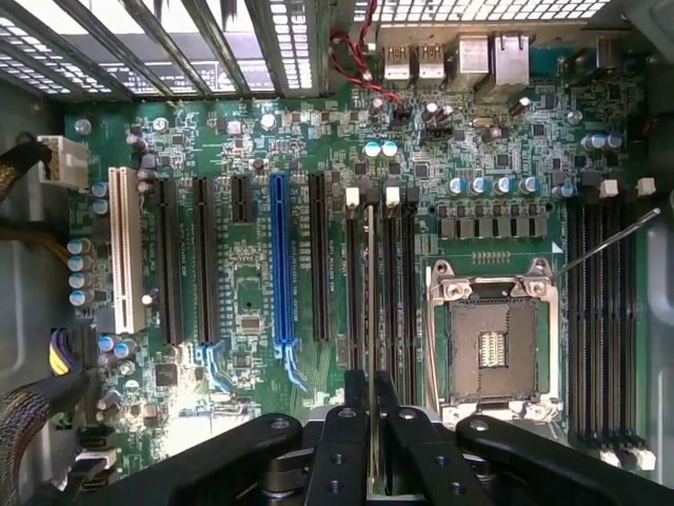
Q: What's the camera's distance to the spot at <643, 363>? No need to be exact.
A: around 23 cm
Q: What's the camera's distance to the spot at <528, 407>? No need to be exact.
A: around 23 cm
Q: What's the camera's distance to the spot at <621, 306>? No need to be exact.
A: around 23 cm
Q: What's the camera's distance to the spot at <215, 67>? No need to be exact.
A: around 20 cm
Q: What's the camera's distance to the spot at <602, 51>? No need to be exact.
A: around 21 cm
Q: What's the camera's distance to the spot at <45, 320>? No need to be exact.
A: around 21 cm
